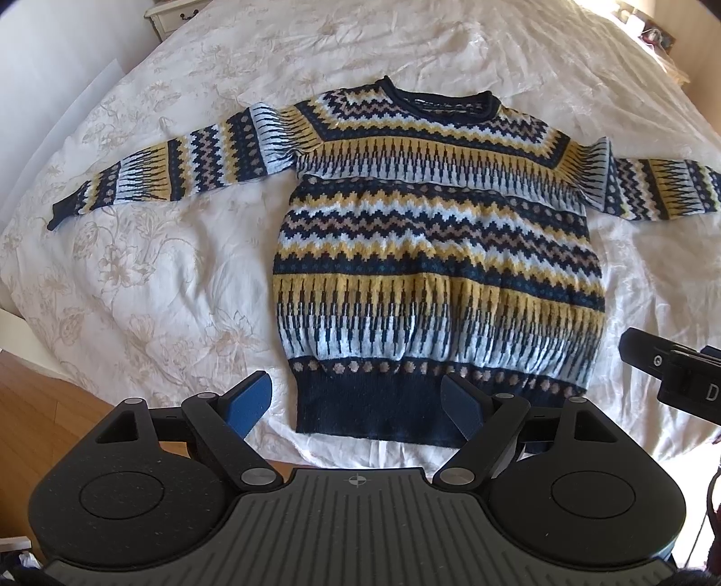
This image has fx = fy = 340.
does the spot at pixel [599, 437] sit closer to the lens than the spot at pixel [130, 110] does
A. Yes B. No
Answer:
A. Yes
What's the distance to the spot at pixel [587, 419] from the camera position?
A. 14.7 centimeters B. 7.6 centimeters
Answer:
B. 7.6 centimeters
Tell me which of the spot at pixel [239, 93] and the spot at pixel [237, 293] sits nearer to the lens.
A. the spot at pixel [239, 93] B. the spot at pixel [237, 293]
Answer:
B. the spot at pixel [237, 293]
